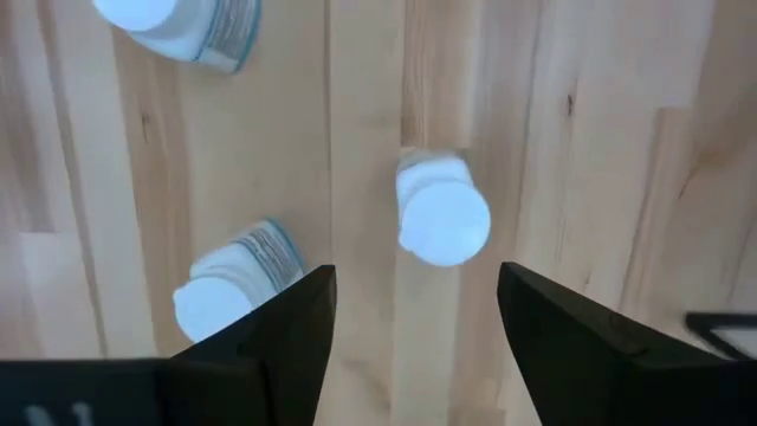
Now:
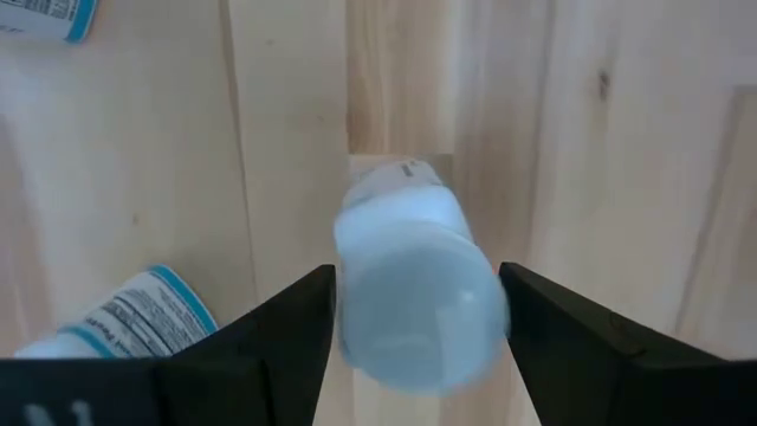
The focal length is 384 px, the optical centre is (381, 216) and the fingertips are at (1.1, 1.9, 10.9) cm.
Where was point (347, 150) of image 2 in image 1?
[399, 143]
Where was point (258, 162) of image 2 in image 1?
[339, 150]
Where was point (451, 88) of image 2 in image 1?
[469, 104]
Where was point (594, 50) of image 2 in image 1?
[564, 81]
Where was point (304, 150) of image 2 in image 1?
[370, 142]
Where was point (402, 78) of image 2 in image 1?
[437, 96]
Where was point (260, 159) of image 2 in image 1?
[341, 147]
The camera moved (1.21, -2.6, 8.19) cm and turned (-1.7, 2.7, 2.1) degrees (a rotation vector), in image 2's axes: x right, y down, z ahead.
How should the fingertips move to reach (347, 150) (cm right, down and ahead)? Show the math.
Same point in image 1: (399, 143)
Lens distortion: small
With the camera's turn undone = (399, 143) rotated by (1.7, -2.7, -2.1) degrees = (378, 131)
Disparity in x = 378 - 347 = 31 px
Pixels from centre = 378 - 381 = -3 px
Depth = (focal length · move right - pixels from centre · move ahead) / disparity = (384 · 1.21 - (-3) · 8.19) / 31 = (464.64 - (-24.57)) / 31 = 489.21 / 31 = 15.8 cm
Right of the camera = (x - centre x) · depth / focal length = (347 - 381) · 15.8 / 384 = -1.4 cm
Down from the camera = (y - centre y) · depth / focal length = (150 - 216) · 15.8 / 384 = -2.7 cm
From the fingertips = (right, down, depth) - fingertips = (-1.4, -2.7, 15.8) - (1.1, 1.9, 10.9) = (-2.5, -4.6, 4.9) cm
Is that point where the fingertips would close? no
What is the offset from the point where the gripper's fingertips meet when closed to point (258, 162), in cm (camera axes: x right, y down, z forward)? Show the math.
Same point in image 1: (339, 150)
Lens distortion: small
With the camera's turn undone = (339, 150) rotated by (1.7, -2.7, -2.1) degrees = (318, 140)
Disparity in x = 318 - 258 = 60 px
Pixels from centre = 318 - 381 = -63 px
Depth = (focal length · move right - pixels from centre · move ahead) / disparity = (384 · 1.21 - (-63) · 8.19) / 60 = (464.64 - (-515.97)) / 60 = 980.61 / 60 = 16.3 cm
Right of the camera = (x - centre x) · depth / focal length = (258 - 381) · 16.3 / 384 = -5.2 cm
Down from the camera = (y - centre y) · depth / focal length = (162 - 216) · 16.3 / 384 = -2.3 cm
From the fingertips = (right, down, depth) - fingertips = (-5.2, -2.3, 16.3) - (1.1, 1.9, 10.9) = (-6.3, -4.2, 5.4) cm
Is that point where the fingertips would close? no
